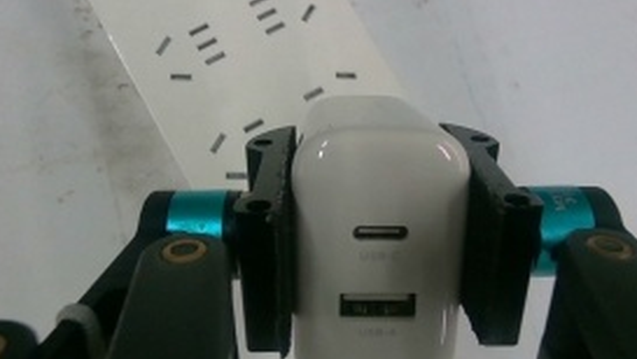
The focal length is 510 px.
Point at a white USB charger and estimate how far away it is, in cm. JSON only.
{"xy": [374, 257], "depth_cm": 9.2}
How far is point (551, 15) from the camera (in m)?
0.233
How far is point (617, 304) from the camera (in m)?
0.063
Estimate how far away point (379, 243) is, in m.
0.091
